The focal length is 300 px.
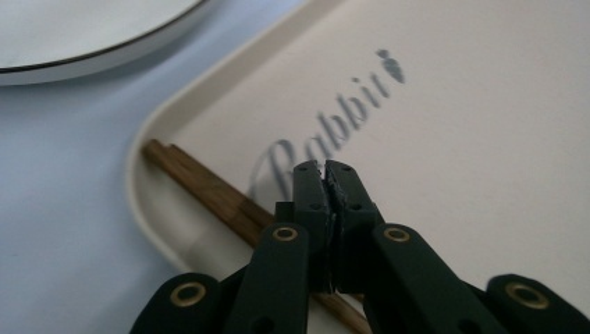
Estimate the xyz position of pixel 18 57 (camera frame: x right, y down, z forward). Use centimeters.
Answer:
(-10.5, -4.2, 11.5)

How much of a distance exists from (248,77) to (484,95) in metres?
0.119

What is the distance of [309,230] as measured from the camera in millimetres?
76

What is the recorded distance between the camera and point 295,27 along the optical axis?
0.143 meters

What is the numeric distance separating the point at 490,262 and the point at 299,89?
0.355 feet

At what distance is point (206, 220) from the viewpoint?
4.34 inches

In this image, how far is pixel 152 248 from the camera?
0.345 feet

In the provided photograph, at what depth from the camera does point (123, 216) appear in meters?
0.107

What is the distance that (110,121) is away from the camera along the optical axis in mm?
119

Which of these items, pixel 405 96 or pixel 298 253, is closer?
pixel 298 253

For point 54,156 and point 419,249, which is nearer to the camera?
point 419,249

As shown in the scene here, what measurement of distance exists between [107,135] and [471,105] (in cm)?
16.5

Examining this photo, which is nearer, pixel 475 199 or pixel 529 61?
pixel 475 199

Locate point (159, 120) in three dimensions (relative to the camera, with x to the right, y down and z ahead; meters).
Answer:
(-0.051, -0.018, 0.113)

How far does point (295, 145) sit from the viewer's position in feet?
0.416

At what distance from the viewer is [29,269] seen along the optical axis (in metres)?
0.099

